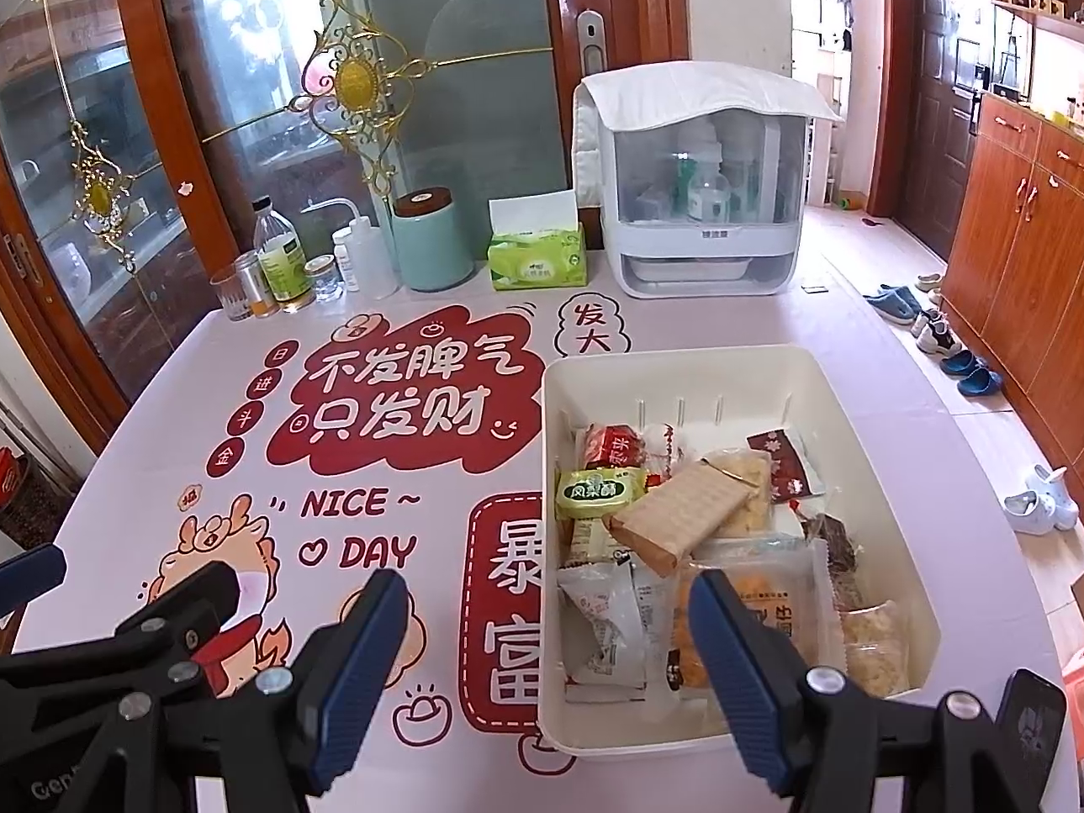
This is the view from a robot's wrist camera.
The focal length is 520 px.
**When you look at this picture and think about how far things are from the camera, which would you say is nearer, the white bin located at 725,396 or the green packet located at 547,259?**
white bin

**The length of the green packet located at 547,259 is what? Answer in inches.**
5.1

